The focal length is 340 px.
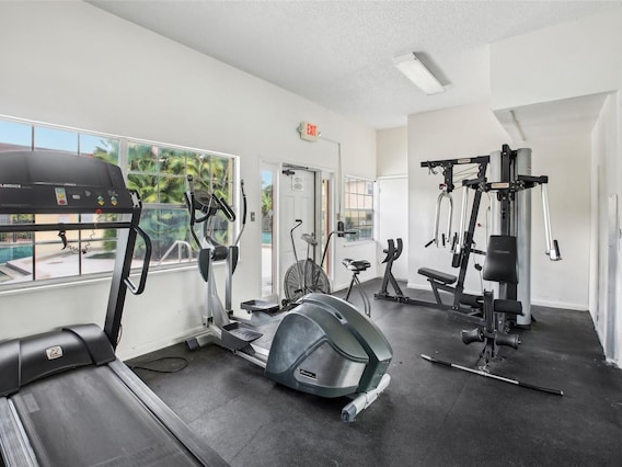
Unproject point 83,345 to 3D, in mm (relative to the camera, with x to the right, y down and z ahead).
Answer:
(-1685, 831, 2492)

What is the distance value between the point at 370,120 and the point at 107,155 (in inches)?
184

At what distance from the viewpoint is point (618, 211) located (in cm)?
301

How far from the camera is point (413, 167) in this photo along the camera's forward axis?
240 inches

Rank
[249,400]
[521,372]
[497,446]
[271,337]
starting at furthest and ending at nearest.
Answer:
[271,337] > [521,372] > [249,400] > [497,446]

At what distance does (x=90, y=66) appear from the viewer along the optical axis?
2.87 metres

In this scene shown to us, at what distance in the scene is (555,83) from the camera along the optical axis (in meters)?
3.40

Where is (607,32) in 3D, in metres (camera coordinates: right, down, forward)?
(2.68, -1.82, 3.14)

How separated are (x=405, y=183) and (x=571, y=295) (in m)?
3.30

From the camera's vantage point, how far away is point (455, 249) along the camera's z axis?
404cm

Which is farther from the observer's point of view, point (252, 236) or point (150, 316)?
point (252, 236)

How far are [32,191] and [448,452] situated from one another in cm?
293

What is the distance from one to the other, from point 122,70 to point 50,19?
0.58 m

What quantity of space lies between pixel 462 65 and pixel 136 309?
454cm

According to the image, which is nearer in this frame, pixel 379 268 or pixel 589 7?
pixel 589 7

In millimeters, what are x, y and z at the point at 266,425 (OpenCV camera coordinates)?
(-290, 1247, 2208)

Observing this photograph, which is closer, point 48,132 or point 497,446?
point 497,446

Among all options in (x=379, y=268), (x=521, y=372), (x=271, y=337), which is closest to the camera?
(x=521, y=372)

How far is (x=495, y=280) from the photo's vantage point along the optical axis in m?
3.25

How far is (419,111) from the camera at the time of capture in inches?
235

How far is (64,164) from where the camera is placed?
226 cm

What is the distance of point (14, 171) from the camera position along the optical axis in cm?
206

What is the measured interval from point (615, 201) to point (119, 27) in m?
4.71
